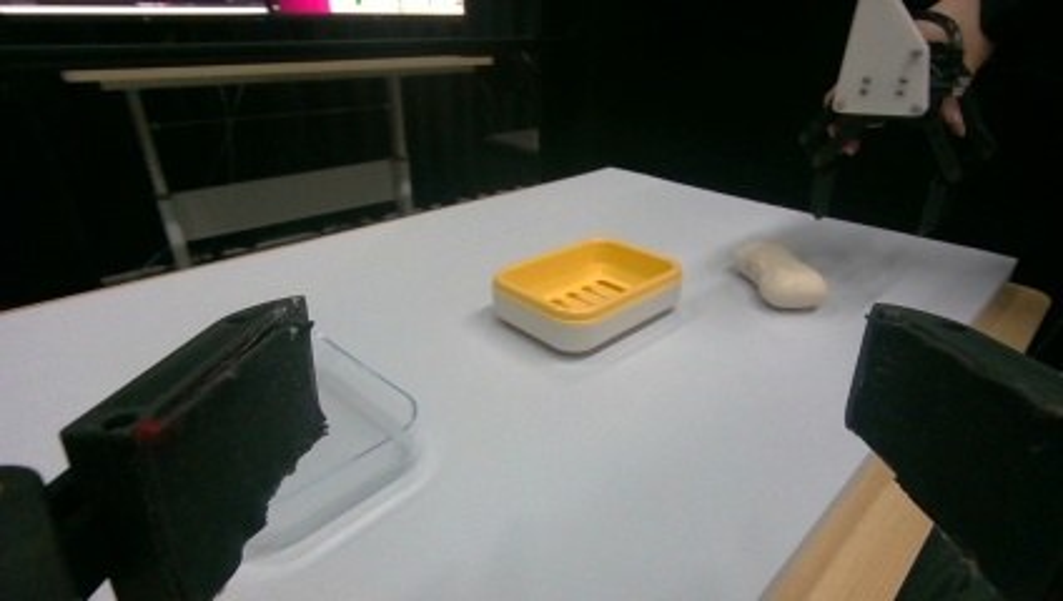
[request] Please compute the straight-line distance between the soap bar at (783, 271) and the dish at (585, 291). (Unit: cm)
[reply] 15.3 centimetres
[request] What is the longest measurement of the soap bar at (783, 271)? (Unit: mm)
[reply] 85 millimetres
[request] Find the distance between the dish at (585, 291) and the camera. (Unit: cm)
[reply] 42.8 centimetres
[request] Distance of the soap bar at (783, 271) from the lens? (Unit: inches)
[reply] 16.4 inches
